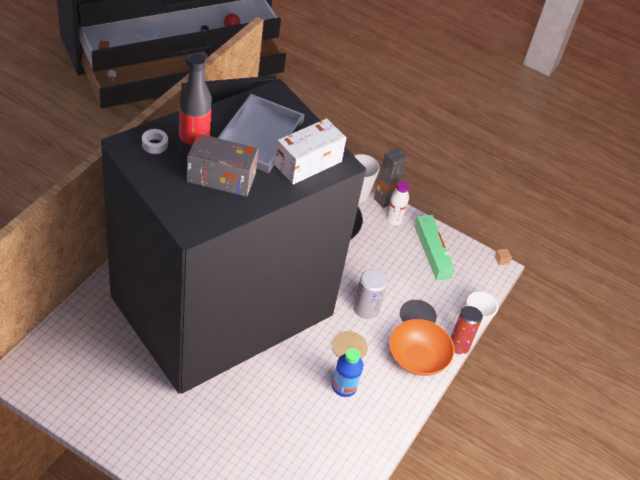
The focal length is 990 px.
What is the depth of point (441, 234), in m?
2.621
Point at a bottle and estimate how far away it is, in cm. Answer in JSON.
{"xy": [194, 105], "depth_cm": 187.7}
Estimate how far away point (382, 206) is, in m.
2.652
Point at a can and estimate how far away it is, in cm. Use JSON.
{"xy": [370, 294], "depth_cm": 233.0}
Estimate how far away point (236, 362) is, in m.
2.267
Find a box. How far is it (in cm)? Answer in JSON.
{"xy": [389, 176], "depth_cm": 256.7}
